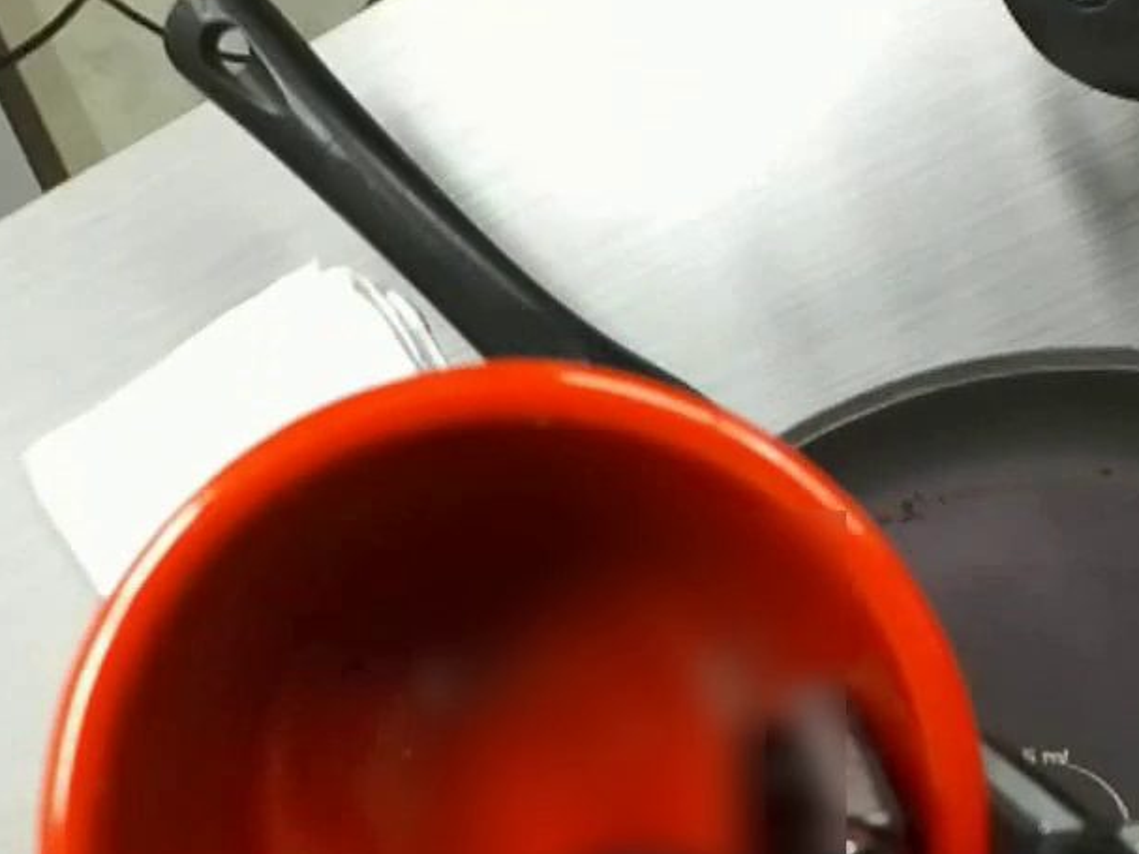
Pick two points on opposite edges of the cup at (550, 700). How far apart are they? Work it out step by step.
Physical size ≈ 9.5 cm
Edge pixels: (40, 826), (926, 608)
Size in pixels = √((926 − 40)² + (826 − 608)²) = 912 px
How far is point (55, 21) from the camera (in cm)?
148.5
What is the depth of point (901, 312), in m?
0.43
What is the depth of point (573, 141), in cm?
43.6
